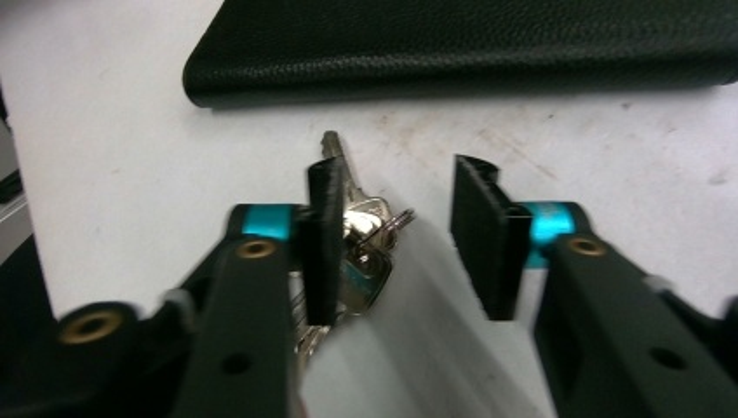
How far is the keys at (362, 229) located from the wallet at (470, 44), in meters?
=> 0.066 meters
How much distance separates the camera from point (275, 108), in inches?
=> 6.2 inches
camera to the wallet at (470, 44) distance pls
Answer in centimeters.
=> 11.6 centimeters
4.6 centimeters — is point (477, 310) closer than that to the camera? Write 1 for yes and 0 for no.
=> 0
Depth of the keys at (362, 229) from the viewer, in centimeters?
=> 11.3 centimeters
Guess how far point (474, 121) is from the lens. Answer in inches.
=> 5.0 inches
